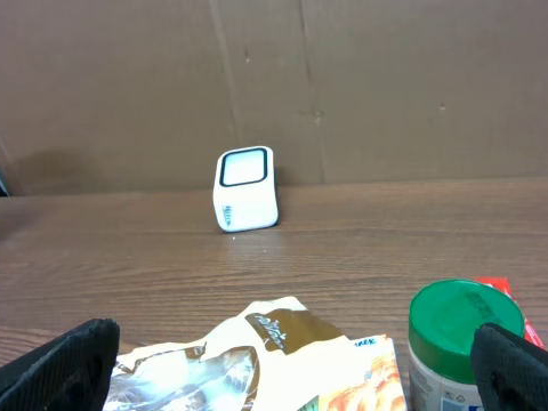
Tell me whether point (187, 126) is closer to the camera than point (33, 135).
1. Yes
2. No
1
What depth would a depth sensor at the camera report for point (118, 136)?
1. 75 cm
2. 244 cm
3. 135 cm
1
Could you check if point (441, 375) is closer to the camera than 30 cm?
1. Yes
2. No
1
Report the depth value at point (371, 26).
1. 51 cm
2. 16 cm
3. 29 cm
1
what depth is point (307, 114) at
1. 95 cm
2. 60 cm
2
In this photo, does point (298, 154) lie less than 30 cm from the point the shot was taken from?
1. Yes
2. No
2
